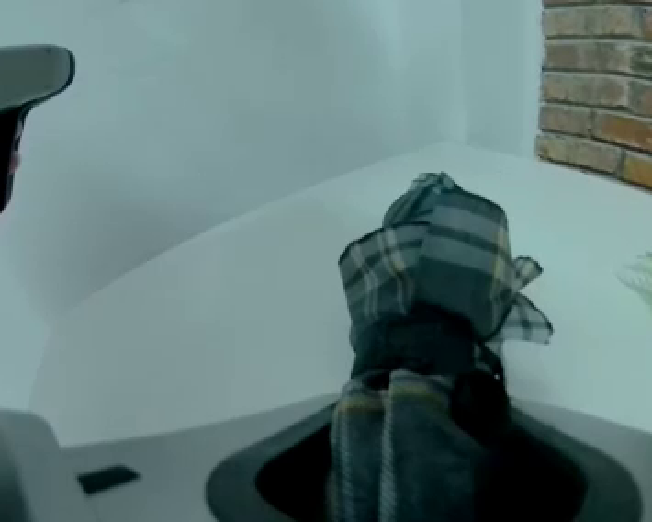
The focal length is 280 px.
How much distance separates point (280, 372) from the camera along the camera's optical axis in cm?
15.2

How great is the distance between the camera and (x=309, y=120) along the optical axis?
428mm

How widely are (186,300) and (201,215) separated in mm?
224

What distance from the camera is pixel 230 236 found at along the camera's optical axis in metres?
0.318

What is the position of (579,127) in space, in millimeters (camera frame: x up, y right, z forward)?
(253, 434, 327)

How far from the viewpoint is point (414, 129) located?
1.545 ft

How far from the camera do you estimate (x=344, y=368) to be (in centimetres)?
13.9

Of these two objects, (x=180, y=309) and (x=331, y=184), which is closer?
(x=180, y=309)

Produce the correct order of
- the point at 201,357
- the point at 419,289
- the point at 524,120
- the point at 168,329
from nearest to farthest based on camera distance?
the point at 419,289 → the point at 201,357 → the point at 168,329 → the point at 524,120

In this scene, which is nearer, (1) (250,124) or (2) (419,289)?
(2) (419,289)

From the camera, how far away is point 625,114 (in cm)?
24.0

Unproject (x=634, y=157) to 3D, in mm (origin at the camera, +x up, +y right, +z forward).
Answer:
(183, 488, 251)

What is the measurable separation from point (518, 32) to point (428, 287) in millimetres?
534

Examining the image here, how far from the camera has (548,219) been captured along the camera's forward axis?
7.05 inches

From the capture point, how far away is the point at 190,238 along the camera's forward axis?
1.426 feet

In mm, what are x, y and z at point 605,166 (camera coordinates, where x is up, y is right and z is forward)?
(178, 476, 308)

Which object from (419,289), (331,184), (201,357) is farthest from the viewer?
(331,184)

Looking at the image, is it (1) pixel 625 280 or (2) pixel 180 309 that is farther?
(2) pixel 180 309

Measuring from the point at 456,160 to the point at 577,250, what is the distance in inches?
9.16

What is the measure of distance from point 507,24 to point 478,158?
263mm

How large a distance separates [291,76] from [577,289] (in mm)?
453

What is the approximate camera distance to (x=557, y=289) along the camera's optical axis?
12.6 centimetres

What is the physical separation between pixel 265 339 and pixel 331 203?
184 millimetres
